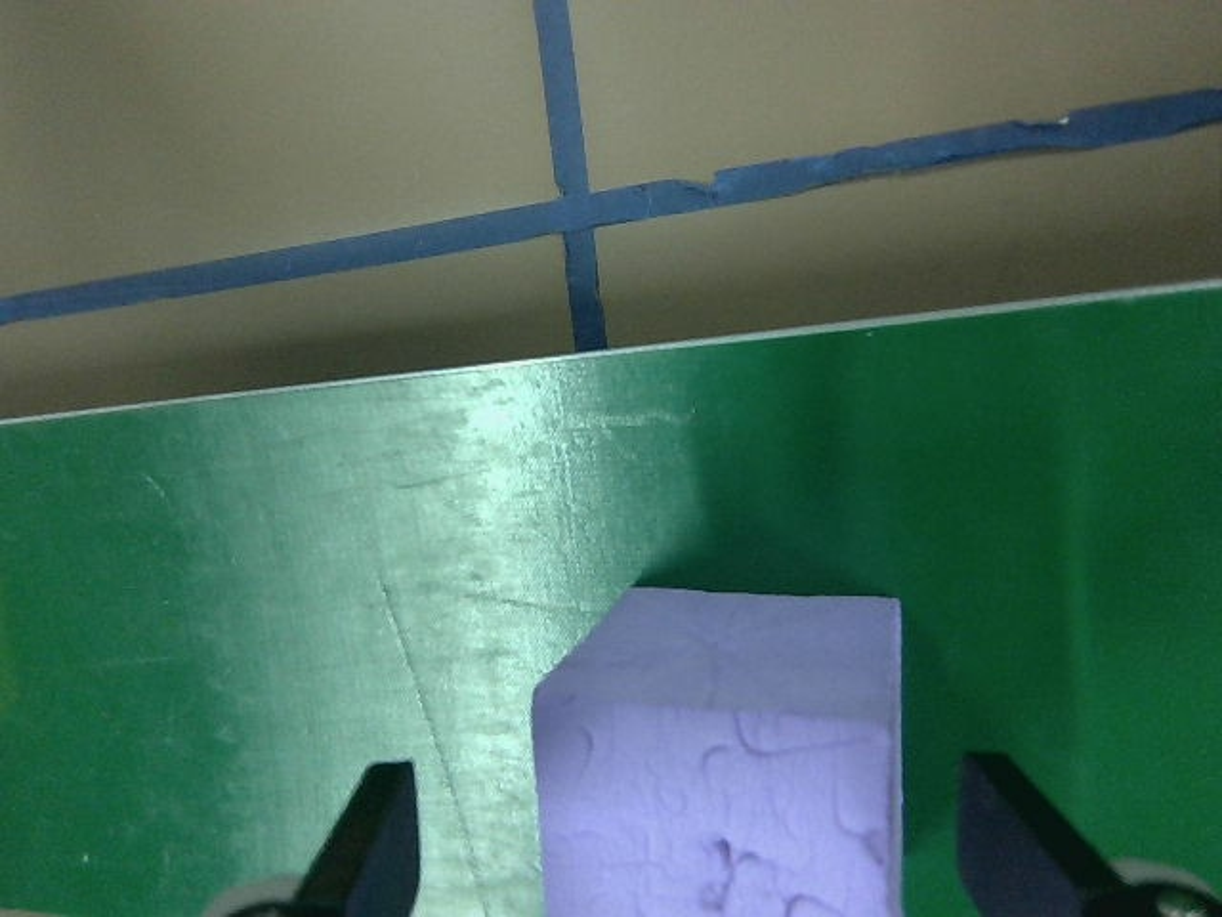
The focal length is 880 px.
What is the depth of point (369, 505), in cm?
21.2
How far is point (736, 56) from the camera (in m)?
0.236
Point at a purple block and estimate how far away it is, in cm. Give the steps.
Location: (726, 765)
Opposite edges: (533, 752), (902, 752)
Apparent size = 902 - 533 = 369 px
True size ≈ 5.7 cm
Depth = focal length * true size / apparent size = 880 * 5.7 / 369 = 13.6 cm
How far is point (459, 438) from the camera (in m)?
0.203
